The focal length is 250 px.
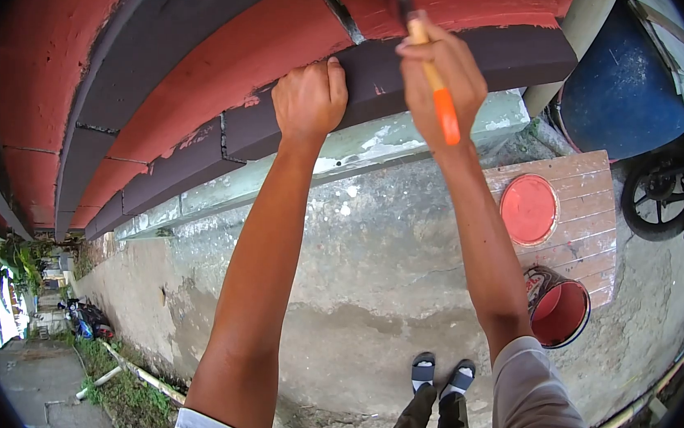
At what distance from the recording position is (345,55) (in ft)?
1.027

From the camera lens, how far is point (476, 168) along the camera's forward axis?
257 mm

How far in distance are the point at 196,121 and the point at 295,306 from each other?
1.123 meters

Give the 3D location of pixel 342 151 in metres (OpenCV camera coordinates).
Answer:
(0.000, -0.155, 0.616)

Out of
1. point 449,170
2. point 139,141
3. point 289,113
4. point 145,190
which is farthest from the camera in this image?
point 145,190

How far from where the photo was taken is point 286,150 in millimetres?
298

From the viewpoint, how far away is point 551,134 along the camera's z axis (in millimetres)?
747

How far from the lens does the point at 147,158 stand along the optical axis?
0.513 m

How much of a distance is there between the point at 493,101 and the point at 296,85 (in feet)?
1.525

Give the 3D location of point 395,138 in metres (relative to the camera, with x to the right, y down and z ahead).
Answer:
(0.126, -0.178, 0.568)

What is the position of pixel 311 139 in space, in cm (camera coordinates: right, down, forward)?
(-3.7, -9.1, 29.9)

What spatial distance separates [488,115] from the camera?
0.478 meters

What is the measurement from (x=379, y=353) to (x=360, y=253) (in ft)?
1.714

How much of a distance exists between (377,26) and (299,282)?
1.218 m

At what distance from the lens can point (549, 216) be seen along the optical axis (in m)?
0.472

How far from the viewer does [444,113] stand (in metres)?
0.192

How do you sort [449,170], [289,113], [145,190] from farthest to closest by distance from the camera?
[145,190] > [289,113] > [449,170]

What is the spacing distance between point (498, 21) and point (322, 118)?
29.7 centimetres

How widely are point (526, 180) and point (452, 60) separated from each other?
0.489m

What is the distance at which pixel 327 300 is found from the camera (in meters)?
1.219

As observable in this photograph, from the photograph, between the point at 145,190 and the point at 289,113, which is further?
the point at 145,190

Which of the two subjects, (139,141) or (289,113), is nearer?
(289,113)
